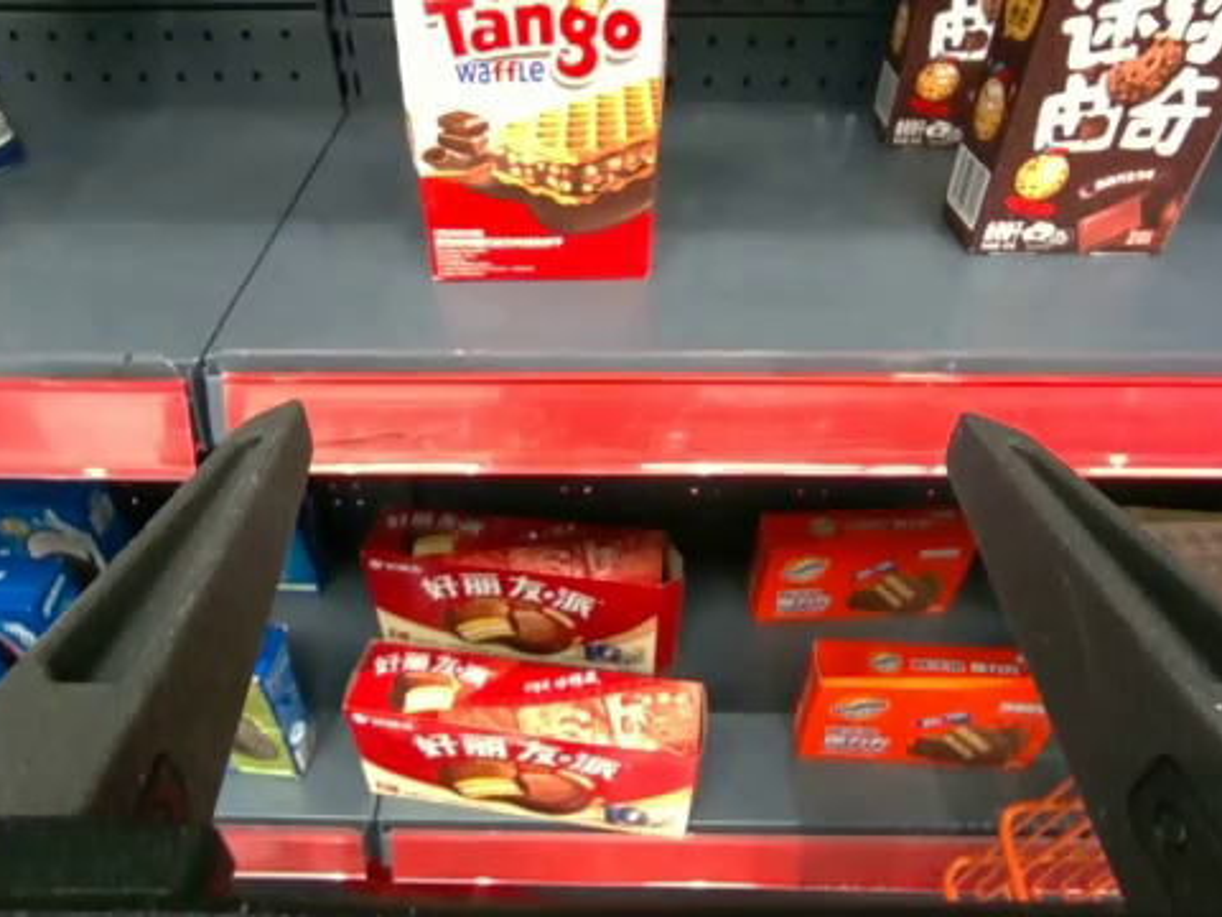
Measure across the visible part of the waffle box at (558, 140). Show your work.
Actual size ≈ 9.8 cm
Endpoints: (411, 140), (660, 140)
Size in pixels = 660 - 411 = 249 px
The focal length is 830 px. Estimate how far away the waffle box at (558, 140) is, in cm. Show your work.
Depth = focal length * actual size / size in pixels = 830 * 9.8 / 249 = 32.7 cm
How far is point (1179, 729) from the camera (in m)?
0.075
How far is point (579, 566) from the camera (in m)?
0.624
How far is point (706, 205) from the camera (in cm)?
41.4
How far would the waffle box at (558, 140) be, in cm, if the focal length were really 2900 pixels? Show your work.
Depth = focal length * actual size / size in pixels = 2900 * 9.8 / 249 = 114.1 cm
